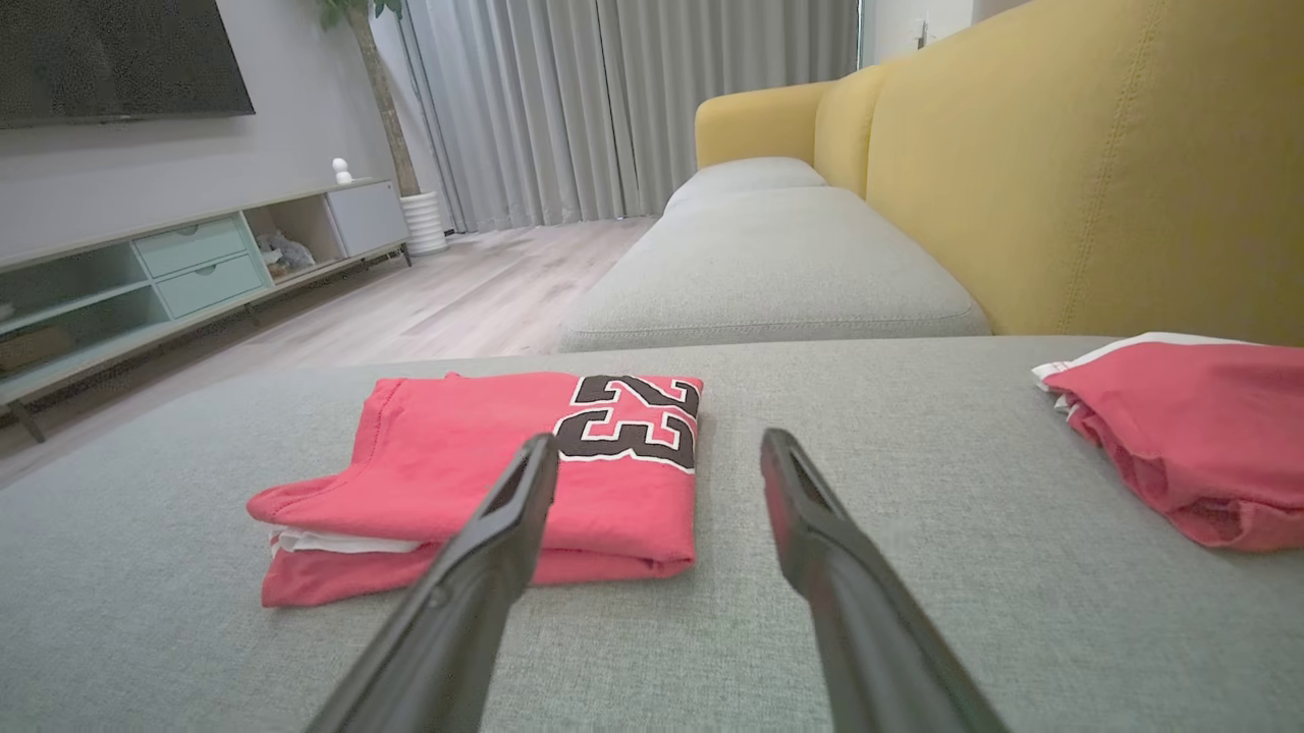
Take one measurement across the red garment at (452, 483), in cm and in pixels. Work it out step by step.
Real size ≈ 21.6 cm
Edges: (251, 500), (694, 464)
Size in pixels = √((694 − 251)² + (500 − 464)²) = 444 px
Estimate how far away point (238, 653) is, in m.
0.217
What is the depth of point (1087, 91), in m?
0.450
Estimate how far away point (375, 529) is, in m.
0.230
